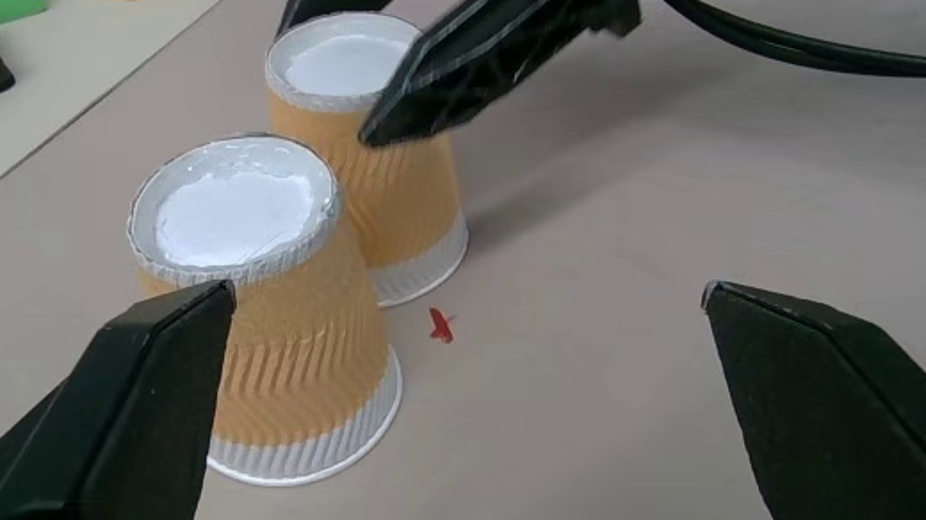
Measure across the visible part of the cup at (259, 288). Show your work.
Real span ≈ 10.2 cm
Opposite edges: (210, 145), (325, 476)
Span in the image = √((325 - 210)² + (476 - 145)²) = 350 px
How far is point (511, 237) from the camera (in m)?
0.274
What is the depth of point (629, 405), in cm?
22.0
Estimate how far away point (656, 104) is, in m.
0.326
